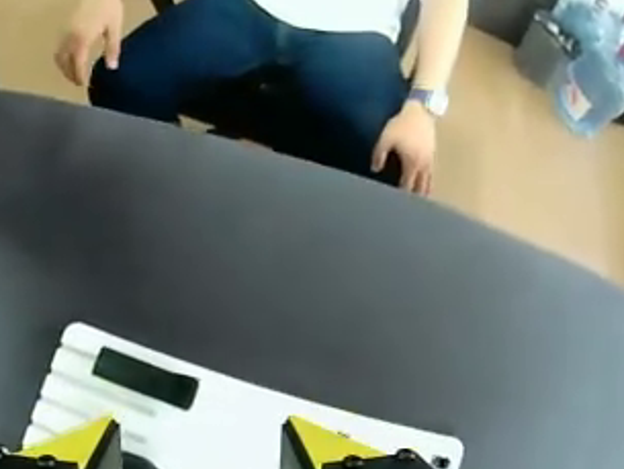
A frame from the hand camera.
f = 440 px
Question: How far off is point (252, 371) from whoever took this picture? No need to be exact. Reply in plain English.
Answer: The image puts point (252, 371) at a depth of 0.28 metres.

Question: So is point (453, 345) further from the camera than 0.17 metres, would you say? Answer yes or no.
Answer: Yes.

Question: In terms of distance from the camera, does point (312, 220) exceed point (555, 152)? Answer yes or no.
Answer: No.

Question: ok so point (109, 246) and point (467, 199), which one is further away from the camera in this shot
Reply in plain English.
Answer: Seen from the camera, of point (109, 246) and point (467, 199) the further one is point (467, 199).

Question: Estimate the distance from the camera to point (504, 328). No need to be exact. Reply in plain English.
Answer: The estimated depth of point (504, 328) from the camera is 0.33 metres.

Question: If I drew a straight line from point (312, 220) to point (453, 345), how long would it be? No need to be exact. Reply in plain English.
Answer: A straight line from point (312, 220) to point (453, 345) would be 0.15 metres long.

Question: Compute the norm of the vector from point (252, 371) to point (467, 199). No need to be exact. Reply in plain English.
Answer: distance from point (252, 371) to point (467, 199) is roughly 1.19 metres

